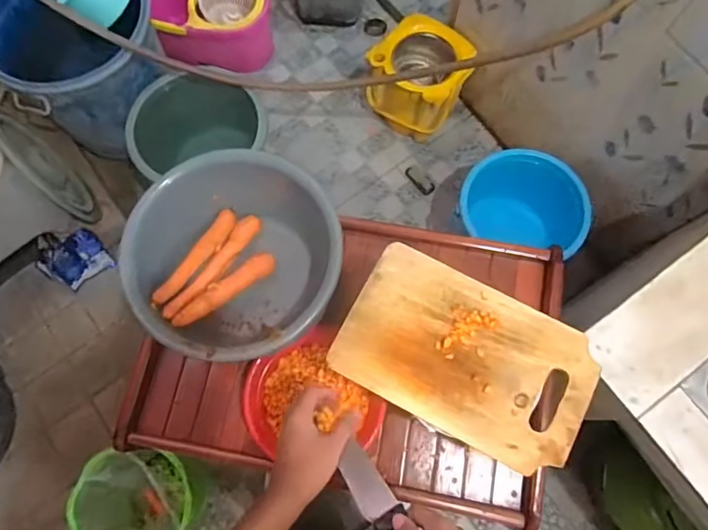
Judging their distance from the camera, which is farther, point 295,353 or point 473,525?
point 473,525

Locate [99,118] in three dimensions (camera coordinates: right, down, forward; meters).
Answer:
(-0.659, -0.380, 1.319)

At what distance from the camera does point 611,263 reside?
1321 mm

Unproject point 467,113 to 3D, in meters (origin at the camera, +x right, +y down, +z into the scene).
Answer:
(0.355, -0.472, 1.590)

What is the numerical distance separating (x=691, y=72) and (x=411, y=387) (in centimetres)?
75.1

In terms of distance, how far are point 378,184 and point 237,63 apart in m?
0.570

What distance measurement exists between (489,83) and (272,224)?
83.6 centimetres

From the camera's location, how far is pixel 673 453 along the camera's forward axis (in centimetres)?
69.1

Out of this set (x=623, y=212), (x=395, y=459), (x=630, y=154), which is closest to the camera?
(x=395, y=459)

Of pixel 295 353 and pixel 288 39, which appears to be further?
pixel 288 39

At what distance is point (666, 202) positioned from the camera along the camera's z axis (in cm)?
110.6

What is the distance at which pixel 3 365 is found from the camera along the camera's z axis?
4.418 feet

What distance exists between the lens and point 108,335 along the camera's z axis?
4.640 ft

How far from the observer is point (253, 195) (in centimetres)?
84.0

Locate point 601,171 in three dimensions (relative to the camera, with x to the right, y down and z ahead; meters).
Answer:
(0.596, -0.226, 1.226)

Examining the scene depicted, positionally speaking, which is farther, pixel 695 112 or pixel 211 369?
pixel 695 112

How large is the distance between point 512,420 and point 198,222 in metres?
0.536

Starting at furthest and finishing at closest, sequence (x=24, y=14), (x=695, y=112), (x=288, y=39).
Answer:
(x=288, y=39) > (x=24, y=14) > (x=695, y=112)

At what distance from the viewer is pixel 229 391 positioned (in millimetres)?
805

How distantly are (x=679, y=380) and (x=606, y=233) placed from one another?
2.187ft

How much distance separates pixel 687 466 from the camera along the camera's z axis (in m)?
0.685

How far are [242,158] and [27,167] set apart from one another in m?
0.736

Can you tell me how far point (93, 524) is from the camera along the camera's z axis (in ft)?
3.886
